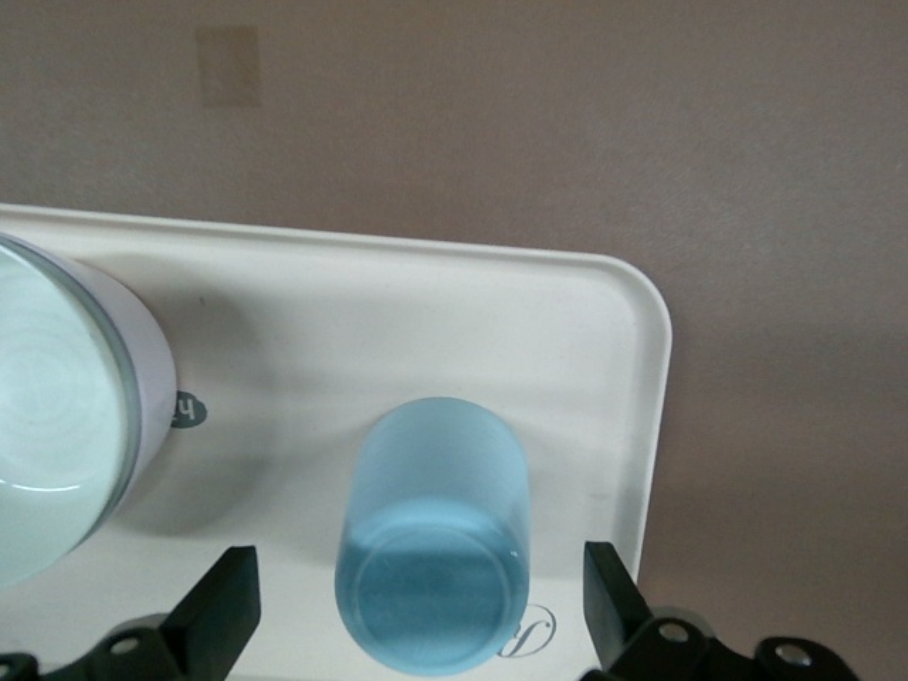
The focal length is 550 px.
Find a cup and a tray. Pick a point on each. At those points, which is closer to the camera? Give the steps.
Cup: at (433, 559), depth ~ 14.3 cm
Tray: at (304, 332), depth ~ 22.5 cm
Comparison: 14.3 < 22.5
Closer: cup
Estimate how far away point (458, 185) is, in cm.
21.8
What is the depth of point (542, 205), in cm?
21.9
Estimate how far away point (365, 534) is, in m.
0.146
